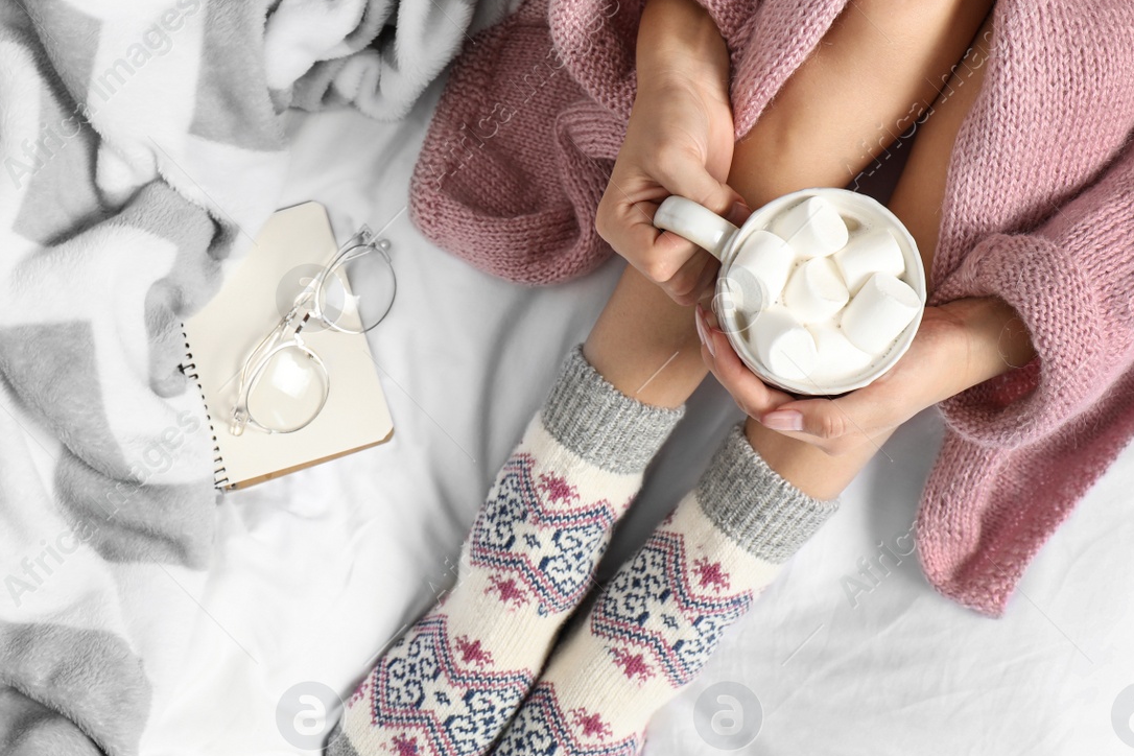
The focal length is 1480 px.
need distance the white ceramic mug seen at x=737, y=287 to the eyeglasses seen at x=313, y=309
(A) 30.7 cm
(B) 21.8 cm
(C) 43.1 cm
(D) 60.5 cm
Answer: A
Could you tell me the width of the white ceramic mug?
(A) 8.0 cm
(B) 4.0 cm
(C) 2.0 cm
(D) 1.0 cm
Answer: A
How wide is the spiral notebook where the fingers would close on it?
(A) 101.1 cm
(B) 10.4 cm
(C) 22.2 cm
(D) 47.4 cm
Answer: B
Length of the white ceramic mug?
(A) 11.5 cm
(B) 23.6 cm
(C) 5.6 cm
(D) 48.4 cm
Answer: A
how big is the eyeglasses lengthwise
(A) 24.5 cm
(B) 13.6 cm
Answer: B
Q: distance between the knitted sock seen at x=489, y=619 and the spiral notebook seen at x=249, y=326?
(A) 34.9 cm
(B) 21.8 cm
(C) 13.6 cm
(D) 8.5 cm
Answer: B
